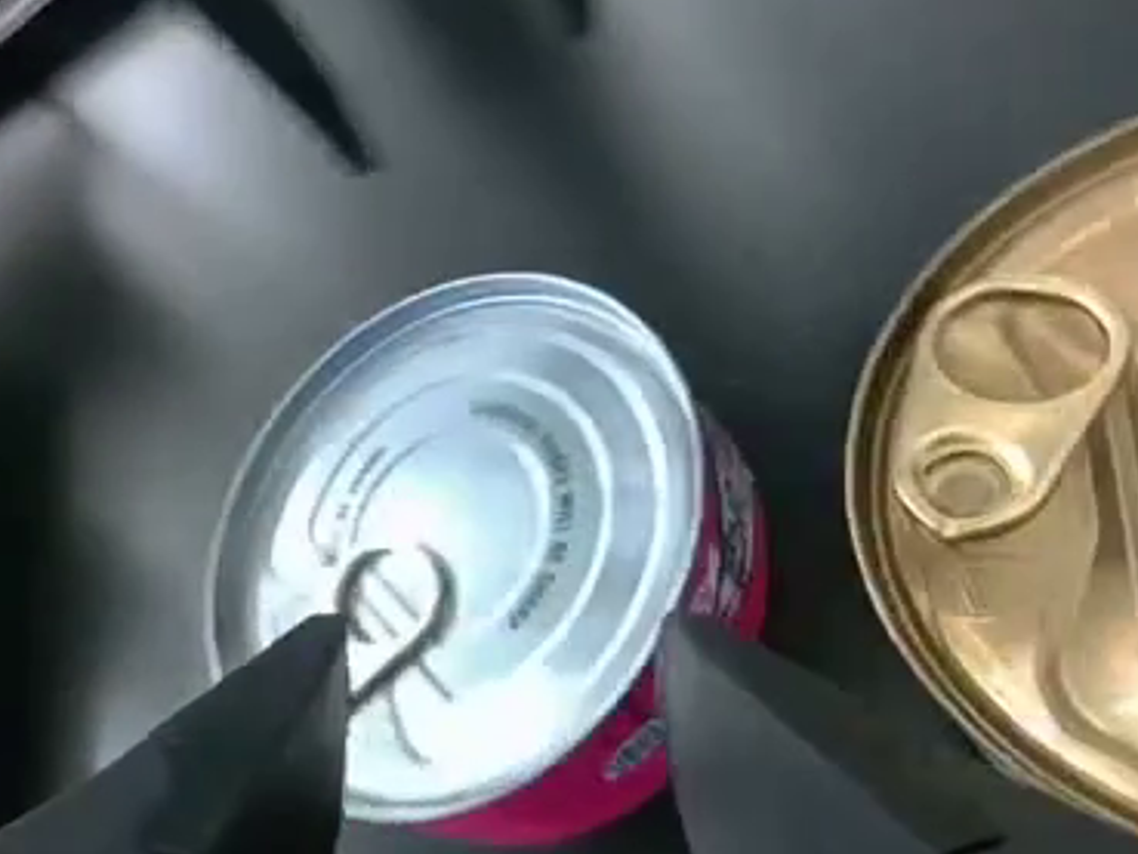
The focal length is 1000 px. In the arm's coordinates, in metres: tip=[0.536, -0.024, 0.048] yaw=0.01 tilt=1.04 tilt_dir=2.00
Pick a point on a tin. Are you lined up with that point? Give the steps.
Tin: pixel (491, 497)
Where the gripper would land, going straight down: (569, 695)
Gap right in the picture ≈ -0.010 m
Gap up in the picture ≈ 0.030 m
Picture right, in the arm's axes = (cos(yaw), sin(yaw)) = (cos(0.01), sin(0.01)) = (1.000, 0.010)
Picture up, in the arm's axes = (-sin(yaw), cos(yaw)) = (-0.010, 1.000)
Move = gap right * picture right + gap up * picture up = -0.010 * (1.000, 0.010) + 0.030 * (-0.010, 1.000) = (-0.010, 0.030) m
Goal = tip + move = (0.536, -0.024) + (-0.010, 0.030) = (0.526, 0.006) m
Length of the move = sqrt((-0.010)^2 + 0.030^2) = 0.032 m
Lined up (within 0.02 m)? 0.032 >= 0.02, so no
